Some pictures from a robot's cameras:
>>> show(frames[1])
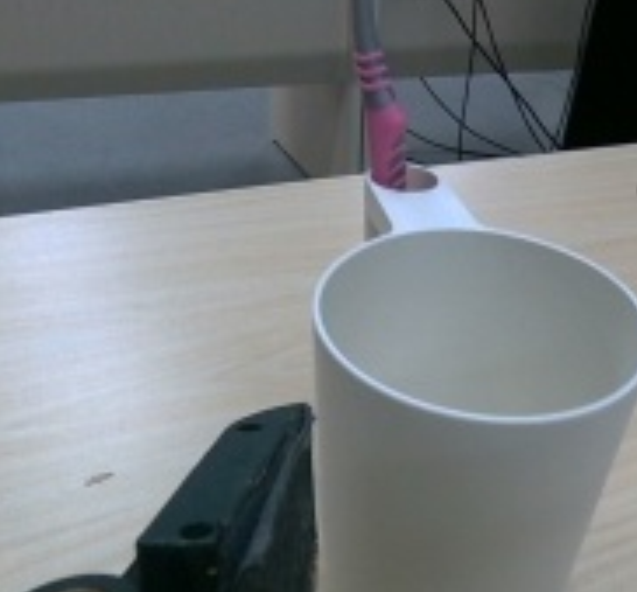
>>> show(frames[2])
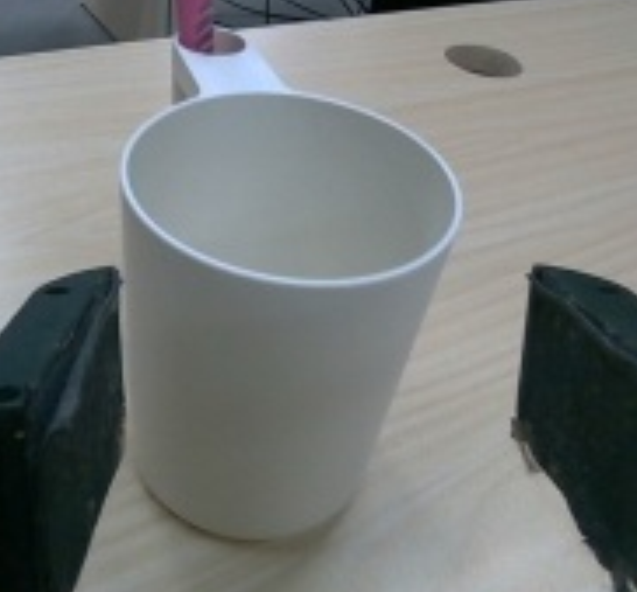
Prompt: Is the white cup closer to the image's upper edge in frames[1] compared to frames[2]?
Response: No.

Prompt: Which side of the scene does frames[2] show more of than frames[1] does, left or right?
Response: Right.

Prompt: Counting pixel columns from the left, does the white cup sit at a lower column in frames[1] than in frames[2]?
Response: No.

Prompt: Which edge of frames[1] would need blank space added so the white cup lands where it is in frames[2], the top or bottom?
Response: Bottom.

